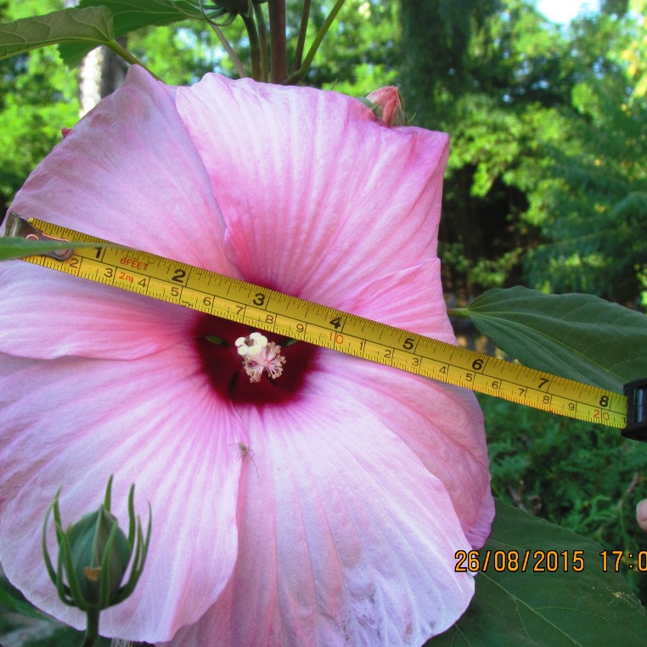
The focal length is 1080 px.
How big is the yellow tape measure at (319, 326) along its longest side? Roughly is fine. 215 mm
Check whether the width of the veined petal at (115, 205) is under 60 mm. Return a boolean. False
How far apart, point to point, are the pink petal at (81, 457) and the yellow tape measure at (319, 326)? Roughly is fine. 100 mm
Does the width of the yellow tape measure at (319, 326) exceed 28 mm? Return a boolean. False
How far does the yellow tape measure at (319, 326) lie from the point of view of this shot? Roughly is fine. 367 mm
